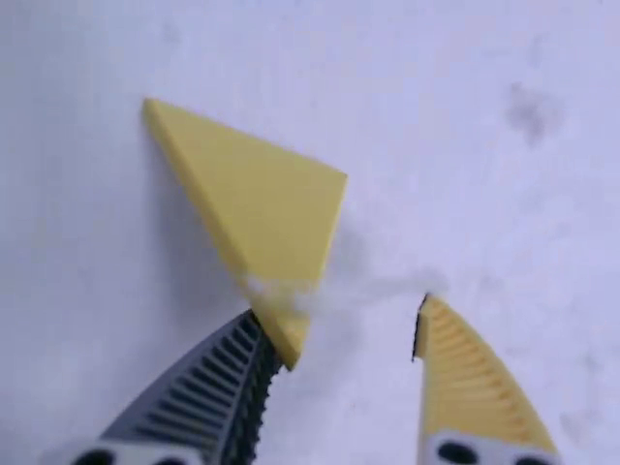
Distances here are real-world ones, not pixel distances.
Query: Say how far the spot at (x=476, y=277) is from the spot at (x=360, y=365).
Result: 0.048 meters
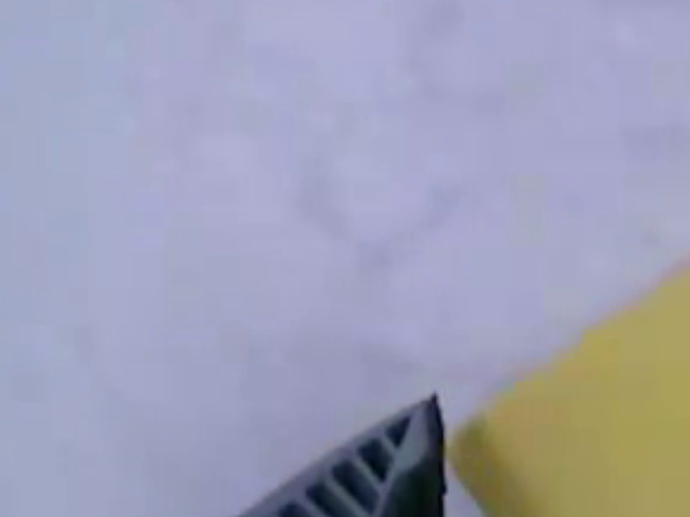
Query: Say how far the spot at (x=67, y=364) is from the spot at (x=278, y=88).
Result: 0.053 meters
